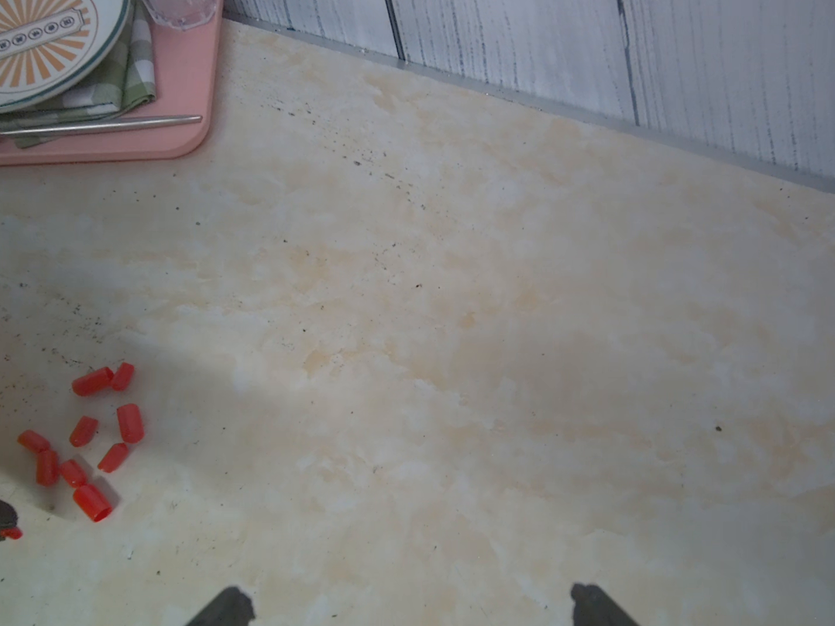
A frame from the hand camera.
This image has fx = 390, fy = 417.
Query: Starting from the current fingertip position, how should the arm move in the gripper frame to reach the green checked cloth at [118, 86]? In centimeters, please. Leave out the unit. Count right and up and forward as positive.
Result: -25.1, 13.7, 32.9
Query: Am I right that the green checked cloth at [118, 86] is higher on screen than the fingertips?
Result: yes
